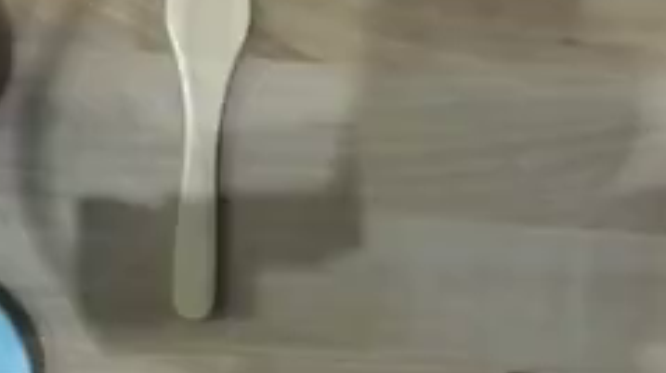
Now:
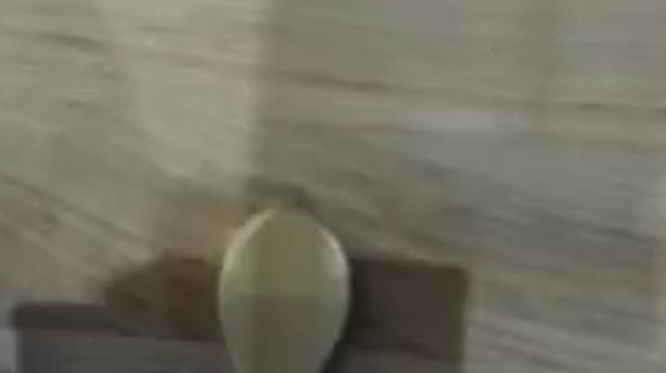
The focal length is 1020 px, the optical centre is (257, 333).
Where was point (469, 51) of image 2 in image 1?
out of view
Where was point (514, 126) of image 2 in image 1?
out of view
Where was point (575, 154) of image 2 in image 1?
out of view
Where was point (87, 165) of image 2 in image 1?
out of view
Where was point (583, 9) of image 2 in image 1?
out of view
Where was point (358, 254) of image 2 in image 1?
out of view
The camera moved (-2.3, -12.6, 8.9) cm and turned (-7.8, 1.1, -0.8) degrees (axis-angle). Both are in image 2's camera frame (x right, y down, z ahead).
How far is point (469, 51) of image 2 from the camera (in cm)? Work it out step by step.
In image 1: out of view, so can't triangulate
Estimated depth: about 17.6 cm
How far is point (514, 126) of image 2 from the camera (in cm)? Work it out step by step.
In image 1: out of view, so can't triangulate
Estimated depth: about 18.2 cm
